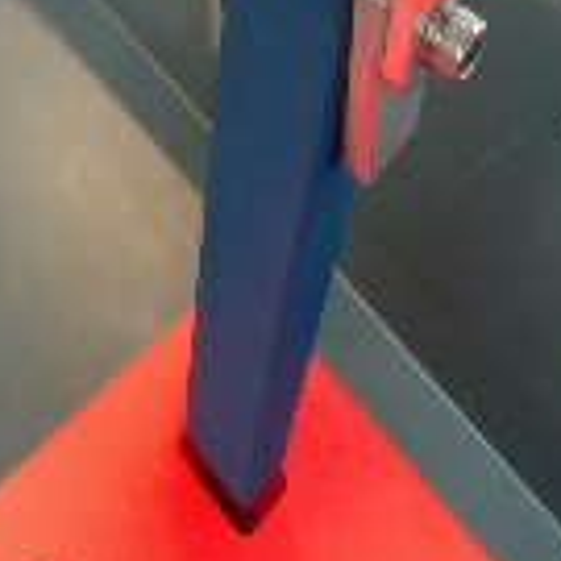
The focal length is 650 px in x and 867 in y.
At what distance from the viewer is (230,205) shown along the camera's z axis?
0.162 meters

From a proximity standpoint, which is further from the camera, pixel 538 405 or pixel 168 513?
pixel 538 405

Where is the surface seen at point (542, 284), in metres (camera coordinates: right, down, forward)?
(0.115, 0.001, 0.286)

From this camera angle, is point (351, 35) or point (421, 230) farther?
point (421, 230)

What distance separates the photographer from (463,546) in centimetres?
23.5

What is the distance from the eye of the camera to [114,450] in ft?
0.730

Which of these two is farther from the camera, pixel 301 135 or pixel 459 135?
pixel 459 135

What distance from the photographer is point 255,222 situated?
15.8cm

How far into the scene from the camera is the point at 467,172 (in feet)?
0.967

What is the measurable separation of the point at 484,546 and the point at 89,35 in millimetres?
305

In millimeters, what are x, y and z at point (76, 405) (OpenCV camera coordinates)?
(-87, 40, 280)

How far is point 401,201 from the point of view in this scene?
31.8cm

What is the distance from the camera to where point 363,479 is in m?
0.239

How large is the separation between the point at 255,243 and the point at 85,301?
167 millimetres

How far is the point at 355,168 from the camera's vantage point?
135 millimetres

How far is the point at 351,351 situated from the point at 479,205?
0.082 meters

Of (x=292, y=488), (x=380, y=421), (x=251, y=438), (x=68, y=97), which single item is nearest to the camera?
(x=251, y=438)

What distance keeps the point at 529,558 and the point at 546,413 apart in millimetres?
49

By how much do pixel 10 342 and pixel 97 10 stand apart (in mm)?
191

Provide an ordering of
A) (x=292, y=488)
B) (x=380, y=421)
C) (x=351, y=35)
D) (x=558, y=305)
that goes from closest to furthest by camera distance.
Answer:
(x=351, y=35) → (x=292, y=488) → (x=558, y=305) → (x=380, y=421)

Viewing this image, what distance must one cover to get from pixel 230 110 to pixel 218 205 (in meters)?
0.023

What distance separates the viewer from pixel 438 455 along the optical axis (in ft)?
1.015

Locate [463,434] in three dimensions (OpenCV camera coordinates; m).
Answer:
(0.088, 0.055, 0.318)
